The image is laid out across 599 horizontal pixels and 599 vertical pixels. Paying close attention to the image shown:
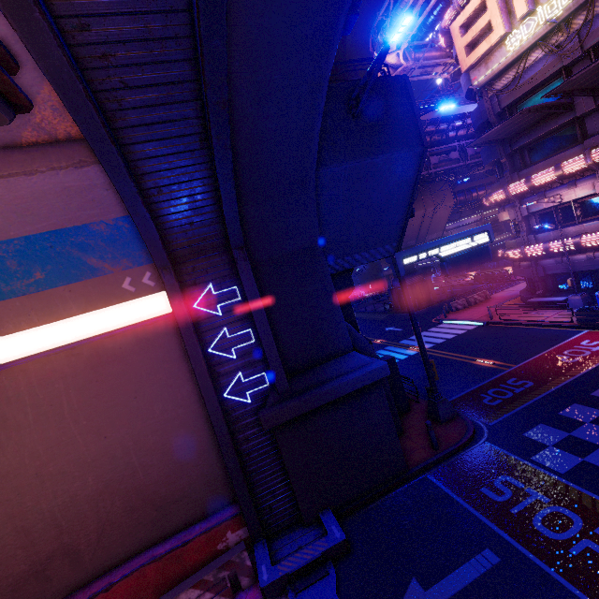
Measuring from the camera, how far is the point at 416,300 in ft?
118

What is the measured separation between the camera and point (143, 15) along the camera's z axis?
401 cm

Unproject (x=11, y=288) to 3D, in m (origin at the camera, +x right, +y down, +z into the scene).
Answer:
(-7.12, -0.27, 7.41)

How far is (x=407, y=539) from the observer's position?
811cm

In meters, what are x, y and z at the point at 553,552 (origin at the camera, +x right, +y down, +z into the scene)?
(5.71, 5.69, 6.73)

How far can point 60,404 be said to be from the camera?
8.24 metres

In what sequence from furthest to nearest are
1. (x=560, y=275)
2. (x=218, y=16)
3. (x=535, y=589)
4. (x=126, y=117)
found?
(x=560, y=275)
(x=535, y=589)
(x=126, y=117)
(x=218, y=16)

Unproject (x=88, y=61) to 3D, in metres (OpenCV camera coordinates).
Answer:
(-3.04, -3.43, 4.31)

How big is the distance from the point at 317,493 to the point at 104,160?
10.4 metres

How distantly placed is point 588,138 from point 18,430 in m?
29.2

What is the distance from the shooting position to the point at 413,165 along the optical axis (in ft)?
37.3

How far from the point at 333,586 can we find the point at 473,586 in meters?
3.19

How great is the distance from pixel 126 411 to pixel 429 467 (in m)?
10.0

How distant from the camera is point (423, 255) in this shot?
12.7 m

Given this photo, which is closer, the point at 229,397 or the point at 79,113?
the point at 79,113

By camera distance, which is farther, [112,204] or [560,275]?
[560,275]

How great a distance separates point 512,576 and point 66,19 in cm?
1251

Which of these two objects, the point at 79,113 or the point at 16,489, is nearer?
the point at 79,113

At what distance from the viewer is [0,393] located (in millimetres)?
7758

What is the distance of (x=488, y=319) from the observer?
23.6m

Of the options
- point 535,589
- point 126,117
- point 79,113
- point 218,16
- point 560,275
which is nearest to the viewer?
point 218,16

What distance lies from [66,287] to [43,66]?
561 centimetres

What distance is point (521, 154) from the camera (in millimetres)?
21500
